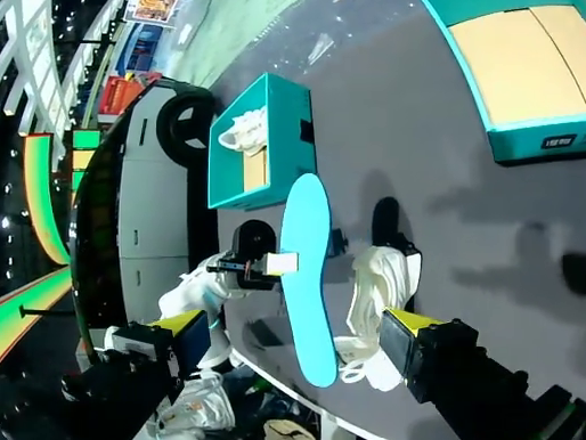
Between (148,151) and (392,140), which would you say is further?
(148,151)

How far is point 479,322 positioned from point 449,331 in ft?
1.127

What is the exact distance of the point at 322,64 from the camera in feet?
1.824

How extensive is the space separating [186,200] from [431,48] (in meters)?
2.688

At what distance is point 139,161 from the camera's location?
219.0cm

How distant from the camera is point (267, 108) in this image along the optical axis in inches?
19.58

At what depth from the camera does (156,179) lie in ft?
7.647

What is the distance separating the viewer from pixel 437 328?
0.238 ft

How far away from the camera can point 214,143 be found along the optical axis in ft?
2.601

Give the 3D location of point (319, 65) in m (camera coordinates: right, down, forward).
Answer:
(0.072, -0.424, 0.563)

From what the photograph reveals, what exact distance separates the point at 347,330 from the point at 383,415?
0.243 meters

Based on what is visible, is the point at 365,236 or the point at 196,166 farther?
the point at 196,166

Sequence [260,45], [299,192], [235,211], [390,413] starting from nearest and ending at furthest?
1. [299,192]
2. [390,413]
3. [235,211]
4. [260,45]

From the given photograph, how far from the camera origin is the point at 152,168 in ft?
7.527

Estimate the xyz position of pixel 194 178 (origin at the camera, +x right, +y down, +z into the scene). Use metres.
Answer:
(-1.145, -0.489, 2.626)

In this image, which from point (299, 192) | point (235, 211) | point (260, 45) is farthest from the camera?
point (260, 45)

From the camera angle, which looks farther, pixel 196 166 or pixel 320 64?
pixel 196 166

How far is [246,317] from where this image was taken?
2.862ft

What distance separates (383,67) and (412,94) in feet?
0.327

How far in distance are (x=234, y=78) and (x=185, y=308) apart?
3.110 metres

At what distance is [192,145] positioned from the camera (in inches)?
103.97

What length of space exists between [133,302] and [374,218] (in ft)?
8.402

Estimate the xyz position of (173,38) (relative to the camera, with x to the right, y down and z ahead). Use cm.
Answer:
(-314.0, -482.3, 445.1)
